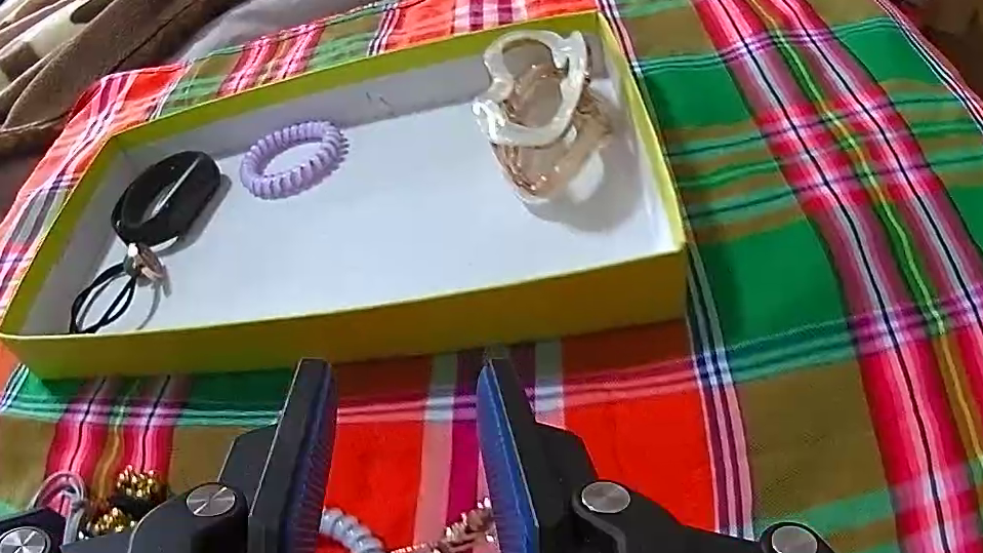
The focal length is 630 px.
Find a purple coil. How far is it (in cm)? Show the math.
Position in the image: (260, 183)
Edges: (240, 179), (345, 139)
Span in the image = sqrt((345 - 240)^2 + (179 - 139)^2) = 112 px
True span ≈ 5.6 cm
Depth = focal length * true span / span in the image = 630 * 5.6 / 112 = 31.5 cm
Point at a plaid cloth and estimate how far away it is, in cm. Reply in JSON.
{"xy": [898, 358], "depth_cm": 14.6}
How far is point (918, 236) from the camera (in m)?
0.168
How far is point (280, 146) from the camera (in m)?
0.323
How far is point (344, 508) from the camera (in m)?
0.176
